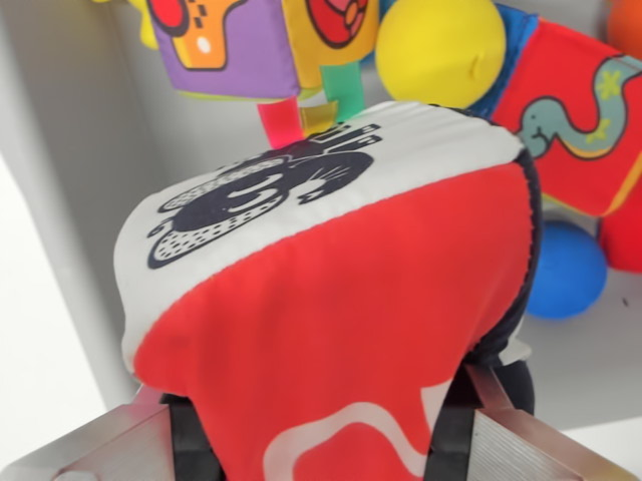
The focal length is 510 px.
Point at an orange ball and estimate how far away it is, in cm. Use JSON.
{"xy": [625, 20], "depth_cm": 26.9}
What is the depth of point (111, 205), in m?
0.266
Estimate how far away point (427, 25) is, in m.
0.226
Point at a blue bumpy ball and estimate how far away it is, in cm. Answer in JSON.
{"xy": [569, 285], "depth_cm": 29.8}
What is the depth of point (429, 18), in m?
0.226
